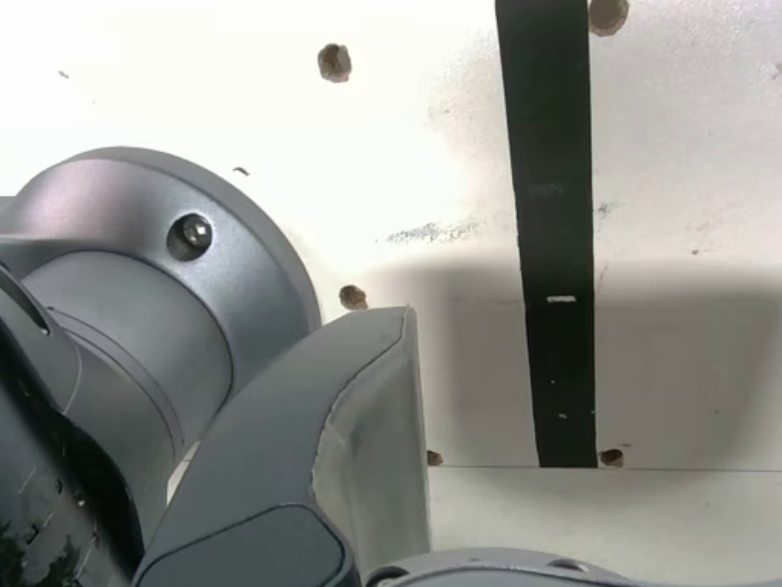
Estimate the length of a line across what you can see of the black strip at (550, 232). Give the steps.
Actual size ≈ 1.9 cm
Endpoints: (519, 235), (592, 229)
Size in pixels = √((592 - 519)² + (235 - 229)²) = 73 px
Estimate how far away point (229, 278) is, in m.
0.169
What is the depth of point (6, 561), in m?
0.112
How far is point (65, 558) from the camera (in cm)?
12.5
